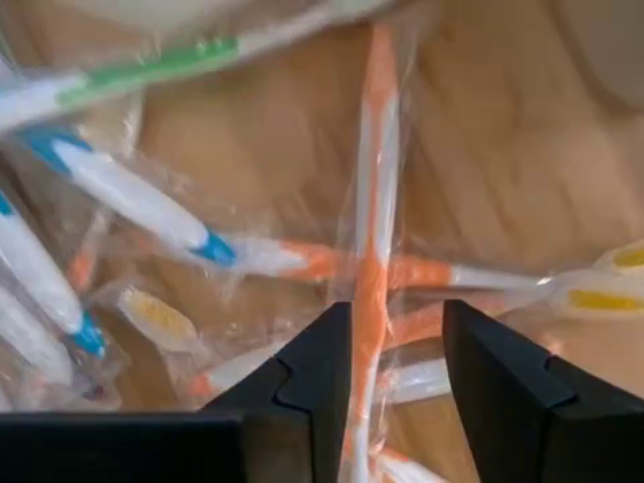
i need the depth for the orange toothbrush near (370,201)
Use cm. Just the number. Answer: 15.0
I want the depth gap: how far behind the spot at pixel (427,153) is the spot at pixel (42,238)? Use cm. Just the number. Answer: 2.6
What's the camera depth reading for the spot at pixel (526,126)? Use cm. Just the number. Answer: 14.4
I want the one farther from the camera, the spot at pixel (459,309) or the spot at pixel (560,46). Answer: spot at pixel (560,46)
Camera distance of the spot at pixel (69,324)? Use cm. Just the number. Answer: 16.7
